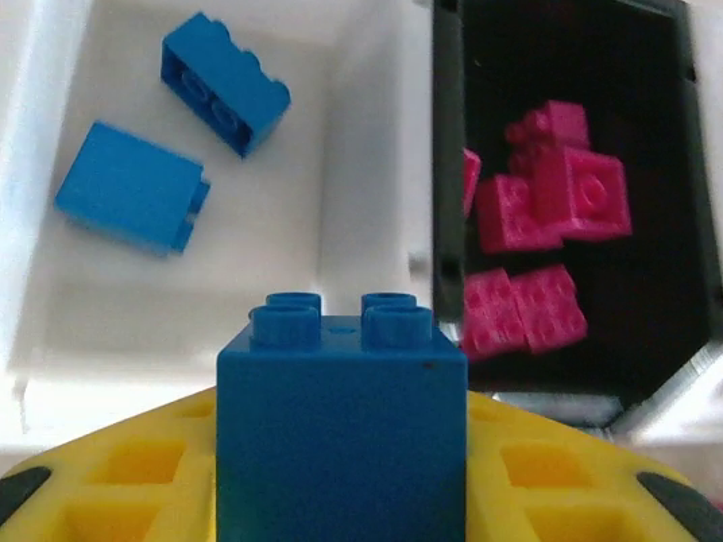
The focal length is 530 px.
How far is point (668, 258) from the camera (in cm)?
20.5
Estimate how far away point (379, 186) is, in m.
0.172
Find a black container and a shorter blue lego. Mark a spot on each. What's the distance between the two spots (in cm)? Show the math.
Black container: at (532, 28), depth ~ 22.5 cm
Shorter blue lego: at (131, 190), depth ~ 17.4 cm
Offset in the image plane ~ 16.7 cm
Depth offset = 22.5 - 17.4 = 5.1 cm
Distance = sqrt(offset in the image plane**2 + depth offset**2) = sqrt(16.7**2 + 5.1**2) = 17.5 cm
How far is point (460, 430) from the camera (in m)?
0.064
